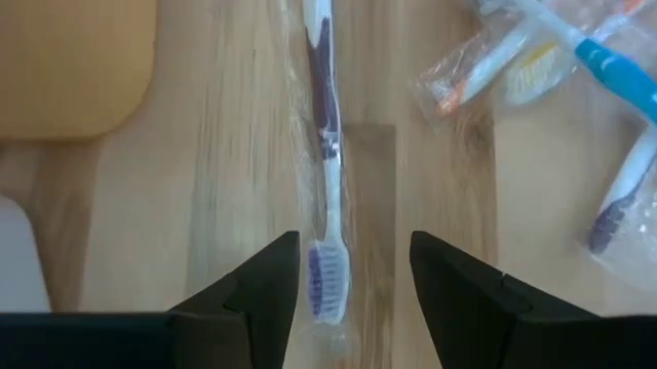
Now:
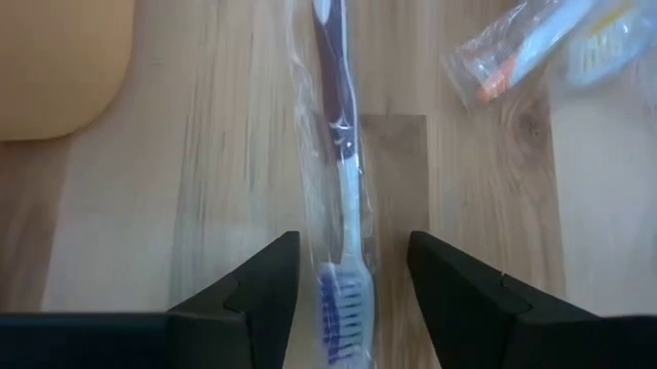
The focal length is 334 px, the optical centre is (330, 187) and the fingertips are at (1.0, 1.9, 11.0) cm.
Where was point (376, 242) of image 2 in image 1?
[353, 225]
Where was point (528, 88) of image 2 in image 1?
[476, 105]
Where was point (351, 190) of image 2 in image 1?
[334, 183]
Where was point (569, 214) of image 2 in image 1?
[504, 205]
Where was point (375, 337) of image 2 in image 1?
[349, 296]
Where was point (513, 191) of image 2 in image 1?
[462, 185]
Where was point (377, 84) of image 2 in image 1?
[357, 98]
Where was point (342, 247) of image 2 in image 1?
[325, 228]
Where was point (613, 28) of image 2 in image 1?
[539, 62]
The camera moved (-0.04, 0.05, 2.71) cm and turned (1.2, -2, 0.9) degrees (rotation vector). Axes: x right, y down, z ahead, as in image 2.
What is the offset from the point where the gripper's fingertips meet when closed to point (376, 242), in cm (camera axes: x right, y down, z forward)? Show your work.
Match in image 1: (353, 225)
Lens distortion: small
Corrected for the turn = (353, 225) rotated by (-1.2, 2, -0.9) degrees = (365, 232)
Disparity in x = 365 - 376 = -11 px
Pixels from centre = 365 - 330 = 35 px
Depth = (focal length * move right - pixels from centre * move ahead) / disparity = (334 * (-0.04) - 35 * 2.71) / (-11) = (-13.36 - 94.85) / (-11) = -108.21 / (-11) = 9.8 cm
Right of the camera = (x - centre x) * depth / focal length = (376 - 330) * 9.8 / 334 = 1.3 cm
Down from the camera = (y - centre y) * depth / focal length = (242 - 187) * 9.8 / 334 = 1.6 cm
From the fingertips = (right, down, depth) - fingertips = (1.3, 1.6, 9.8) - (1.0, 1.9, 11.0) = (0.3, -0.3, -1.2) cm
Is that point where the fingertips would close? yes
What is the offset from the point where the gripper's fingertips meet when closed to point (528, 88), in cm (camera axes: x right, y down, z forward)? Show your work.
Match in image 1: (476, 105)
Lens distortion: small
Corrected for the turn = (476, 105) rotated by (-1.2, 2, -0.9) degrees = (488, 109)
Disparity in x = 488 - 528 = -40 px
Pixels from centre = 488 - 330 = 158 px
Depth = (focal length * move right - pixels from centre * move ahead) / disparity = (334 * (-0.04) - 158 * 2.71) / (-40) = (-13.36 - 428.18) / (-40) = -441.54 / (-40) = 11.0 cm
Right of the camera = (x - centre x) * depth / focal length = (528 - 330) * 11.0 / 334 = 6.5 cm
Down from the camera = (y - centre y) * depth / focal length = (88 - 187) * 11.0 / 334 = -3.3 cm
From the fingertips = (right, down, depth) - fingertips = (6.5, -3.3, 11.0) - (1.0, 1.9, 11.0) = (5.5, -5.2, 0.0) cm
Is that point where the fingertips would close? no
